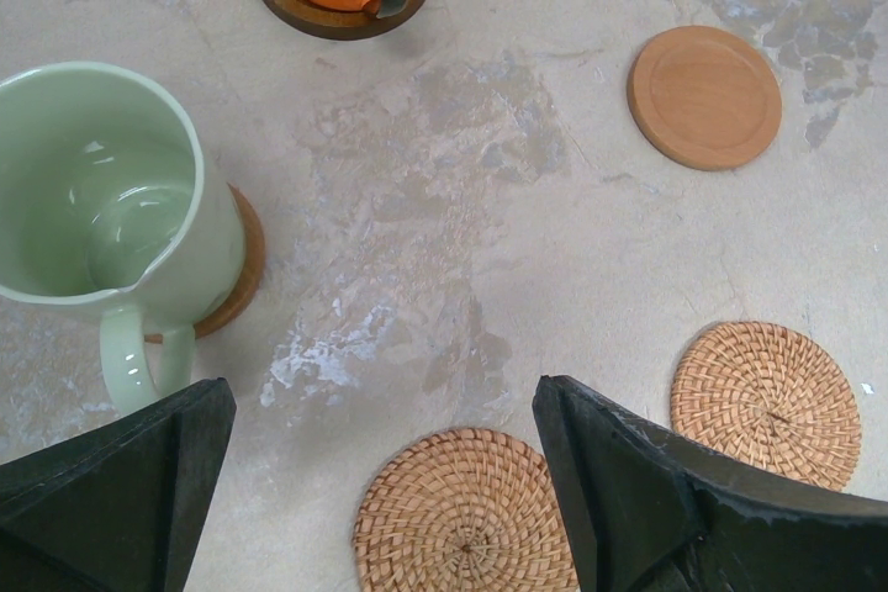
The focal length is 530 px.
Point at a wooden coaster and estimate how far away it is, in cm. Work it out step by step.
Location: (704, 101)
Endpoints: (649, 42), (760, 152)
Span in pixels = √((760 − 649)² + (152 − 42)²) = 156 px
Physical span ≈ 9.0 cm
Distance from the camera = focal length × physical span / span in pixels = 530 × 9.0 / 156 = 30.6 cm
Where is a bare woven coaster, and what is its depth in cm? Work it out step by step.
Location: (764, 401)
Endpoints: (679, 367), (860, 427)
Span in pixels = √((860 − 679)² + (427 − 367)²) = 191 px
Physical span ≈ 9.9 cm
Distance from the camera = focal length × physical span / span in pixels = 530 × 9.9 / 191 = 27.5 cm
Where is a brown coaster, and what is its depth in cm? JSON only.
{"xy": [247, 284], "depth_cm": 26.1}
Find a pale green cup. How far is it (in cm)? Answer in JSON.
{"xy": [84, 215], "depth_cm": 23.9}
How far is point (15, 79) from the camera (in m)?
0.179
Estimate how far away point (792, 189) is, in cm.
30.0
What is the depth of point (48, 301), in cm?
16.4
